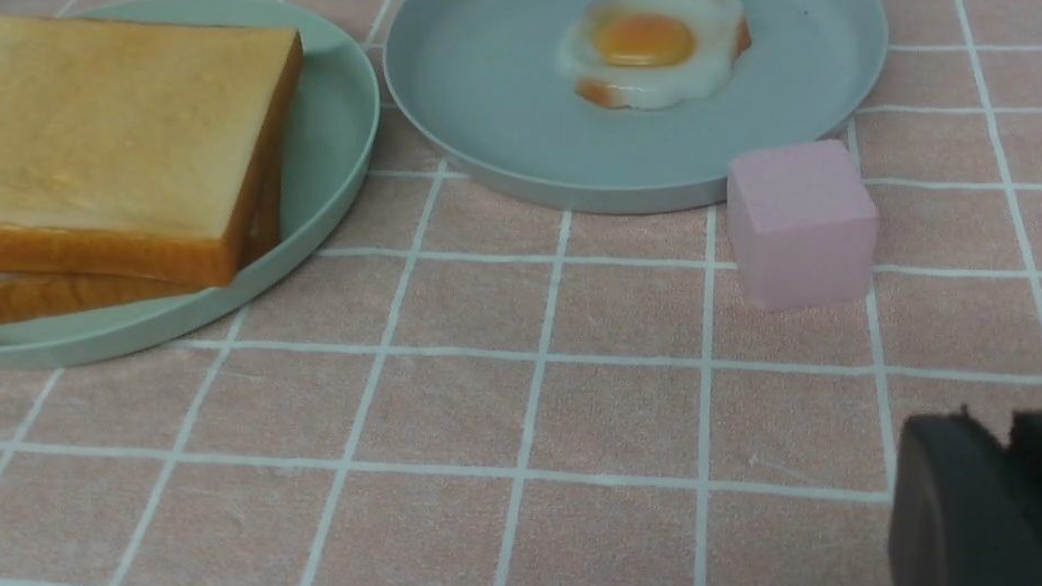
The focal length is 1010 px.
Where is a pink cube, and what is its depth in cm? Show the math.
Location: (801, 224)
Opposite edges: (791, 145), (815, 305)
Span in pixels = sqrt((815 - 791)^2 + (305 - 145)^2) = 162 px
True span: about 4.8 cm
Distance = focal length * true span / span in pixels = 1010 * 4.8 / 162 = 29.9 cm
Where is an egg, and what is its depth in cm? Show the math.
Location: (652, 44)
Opposite edges: (557, 70), (748, 30)
Span in pixels = sqrt((748 - 557)^2 + (70 - 30)^2) = 195 px
True span: about 7.7 cm
Distance = focal length * true span / span in pixels = 1010 * 7.7 / 195 = 39.9 cm
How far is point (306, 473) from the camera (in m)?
0.271
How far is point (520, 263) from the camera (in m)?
0.321
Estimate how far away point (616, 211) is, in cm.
33.1
